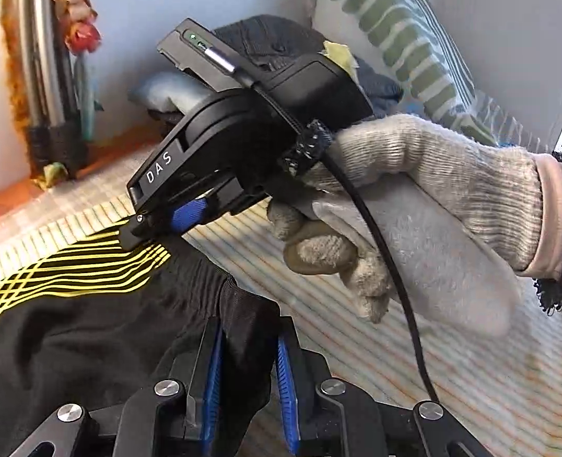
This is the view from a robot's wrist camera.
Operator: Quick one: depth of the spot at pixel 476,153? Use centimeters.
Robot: Depth: 12.4 centimeters.
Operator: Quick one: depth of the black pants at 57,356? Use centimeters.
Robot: Depth: 14.9 centimeters.
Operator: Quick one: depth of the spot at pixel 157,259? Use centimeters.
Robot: Depth: 20.1 centimeters.
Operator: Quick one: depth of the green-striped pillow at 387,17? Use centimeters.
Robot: Depth: 53.4 centimeters.
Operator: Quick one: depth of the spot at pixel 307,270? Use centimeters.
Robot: Depth: 15.6 centimeters.
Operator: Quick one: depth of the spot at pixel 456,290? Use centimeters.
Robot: Depth: 13.6 centimeters.
